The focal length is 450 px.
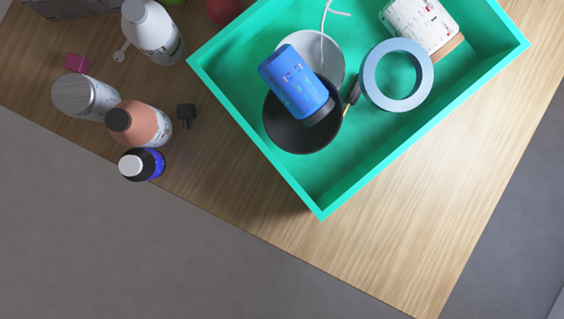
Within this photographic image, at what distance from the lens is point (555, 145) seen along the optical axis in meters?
1.702

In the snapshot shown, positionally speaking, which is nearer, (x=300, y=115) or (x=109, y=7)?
(x=300, y=115)

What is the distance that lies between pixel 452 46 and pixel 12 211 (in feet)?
5.174

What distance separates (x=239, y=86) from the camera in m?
0.759

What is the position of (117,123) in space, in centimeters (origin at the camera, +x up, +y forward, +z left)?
(4.5, 56.0, 20.3)

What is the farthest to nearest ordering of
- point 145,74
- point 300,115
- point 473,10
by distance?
point 145,74 > point 473,10 > point 300,115

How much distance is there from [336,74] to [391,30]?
110mm

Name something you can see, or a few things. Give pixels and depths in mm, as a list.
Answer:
- key (121, 52): 750 mm
- jar (422, 25): 689 mm
- bottle (152, 31): 606 mm

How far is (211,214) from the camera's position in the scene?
1.650 m

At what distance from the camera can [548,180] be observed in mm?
1702

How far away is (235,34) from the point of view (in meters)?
0.669

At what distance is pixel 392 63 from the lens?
30.31 inches

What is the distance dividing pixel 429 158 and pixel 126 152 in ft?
1.619

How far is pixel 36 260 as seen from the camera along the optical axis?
1.626 m

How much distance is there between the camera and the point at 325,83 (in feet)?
2.238

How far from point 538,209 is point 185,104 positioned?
59.48 inches

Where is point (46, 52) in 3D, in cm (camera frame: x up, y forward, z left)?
(17.7, 74.8, 38.8)

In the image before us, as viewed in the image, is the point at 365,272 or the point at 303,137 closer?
the point at 303,137
